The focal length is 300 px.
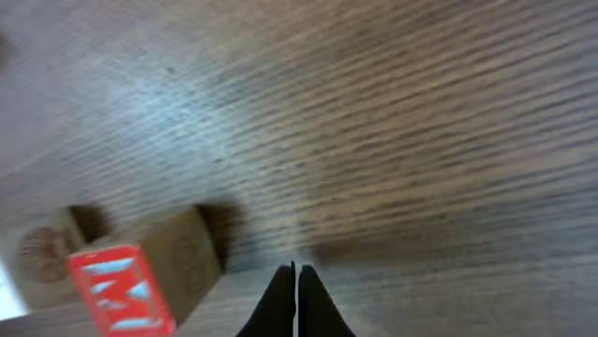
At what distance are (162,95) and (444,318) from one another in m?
0.12

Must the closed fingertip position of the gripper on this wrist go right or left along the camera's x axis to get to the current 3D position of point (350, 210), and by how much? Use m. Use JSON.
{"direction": "right", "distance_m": 0.018}

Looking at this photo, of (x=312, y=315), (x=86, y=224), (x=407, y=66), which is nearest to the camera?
(x=312, y=315)

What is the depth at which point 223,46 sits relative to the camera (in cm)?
9.4

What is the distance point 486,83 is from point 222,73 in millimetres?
76

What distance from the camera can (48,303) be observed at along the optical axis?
110mm

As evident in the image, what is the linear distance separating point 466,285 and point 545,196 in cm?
3.4

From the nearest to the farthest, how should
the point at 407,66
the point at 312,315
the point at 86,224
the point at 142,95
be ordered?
the point at 312,315
the point at 407,66
the point at 142,95
the point at 86,224

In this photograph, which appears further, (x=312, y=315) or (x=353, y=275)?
(x=353, y=275)

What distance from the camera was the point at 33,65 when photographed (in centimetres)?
11.4

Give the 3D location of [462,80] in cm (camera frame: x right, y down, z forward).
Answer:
(4.5, -2.3, 8.1)

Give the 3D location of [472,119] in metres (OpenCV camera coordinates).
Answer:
(0.048, -0.013, 0.083)

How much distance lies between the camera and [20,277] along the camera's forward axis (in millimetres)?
105

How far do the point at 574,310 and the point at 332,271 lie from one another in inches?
2.82

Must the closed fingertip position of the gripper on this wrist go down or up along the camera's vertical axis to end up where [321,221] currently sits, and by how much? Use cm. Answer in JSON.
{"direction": "up", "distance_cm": 1.7}

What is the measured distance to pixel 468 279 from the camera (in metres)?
0.09

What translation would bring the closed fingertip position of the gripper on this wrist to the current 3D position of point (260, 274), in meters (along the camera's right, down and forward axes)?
(-0.013, 0.005, 0.017)

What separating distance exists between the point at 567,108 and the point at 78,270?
145mm

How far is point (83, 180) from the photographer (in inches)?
4.81

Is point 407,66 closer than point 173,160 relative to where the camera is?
Yes

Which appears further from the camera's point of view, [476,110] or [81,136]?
[81,136]

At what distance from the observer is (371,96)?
8.7cm

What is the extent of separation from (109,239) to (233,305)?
0.170 feet

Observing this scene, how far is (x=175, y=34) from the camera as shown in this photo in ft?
0.32

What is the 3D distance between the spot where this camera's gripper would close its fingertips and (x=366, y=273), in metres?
0.02

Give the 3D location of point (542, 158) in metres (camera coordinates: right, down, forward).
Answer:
(0.067, -0.002, 0.082)

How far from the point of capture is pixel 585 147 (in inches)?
3.10
